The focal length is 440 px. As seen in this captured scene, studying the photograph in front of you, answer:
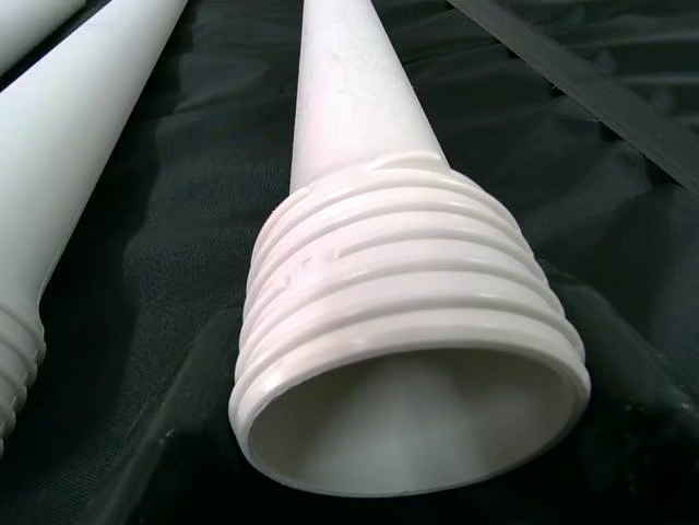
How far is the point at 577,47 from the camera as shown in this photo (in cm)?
21.3

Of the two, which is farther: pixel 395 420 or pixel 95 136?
pixel 95 136

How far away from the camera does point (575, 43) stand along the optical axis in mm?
218

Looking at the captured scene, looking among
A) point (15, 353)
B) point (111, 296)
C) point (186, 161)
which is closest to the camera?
point (15, 353)

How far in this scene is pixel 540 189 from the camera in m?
0.136

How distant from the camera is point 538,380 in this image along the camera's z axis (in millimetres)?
65

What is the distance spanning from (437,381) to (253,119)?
0.144 meters

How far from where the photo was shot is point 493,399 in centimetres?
7.2

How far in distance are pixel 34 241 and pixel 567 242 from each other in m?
0.136

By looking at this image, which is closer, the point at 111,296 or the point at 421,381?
the point at 421,381

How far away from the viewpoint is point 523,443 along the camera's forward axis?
0.218ft

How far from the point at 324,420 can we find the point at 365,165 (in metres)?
0.043

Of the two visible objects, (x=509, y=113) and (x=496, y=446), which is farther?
(x=509, y=113)

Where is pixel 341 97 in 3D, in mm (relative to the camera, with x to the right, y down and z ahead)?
(-2, -37, 103)

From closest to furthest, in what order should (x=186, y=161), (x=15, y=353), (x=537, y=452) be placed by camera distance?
1. (x=537, y=452)
2. (x=15, y=353)
3. (x=186, y=161)

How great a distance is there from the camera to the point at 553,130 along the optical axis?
0.157 m

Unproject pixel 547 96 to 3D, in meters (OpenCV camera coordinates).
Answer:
(0.080, -0.065, 0.180)

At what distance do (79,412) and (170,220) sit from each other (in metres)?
0.066

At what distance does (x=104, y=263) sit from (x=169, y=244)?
0.066 feet

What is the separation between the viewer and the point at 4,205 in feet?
0.347

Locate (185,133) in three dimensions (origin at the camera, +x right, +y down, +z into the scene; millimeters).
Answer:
(-67, -50, 179)

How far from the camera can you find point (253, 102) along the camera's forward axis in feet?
0.643

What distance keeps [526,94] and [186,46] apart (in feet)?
0.613
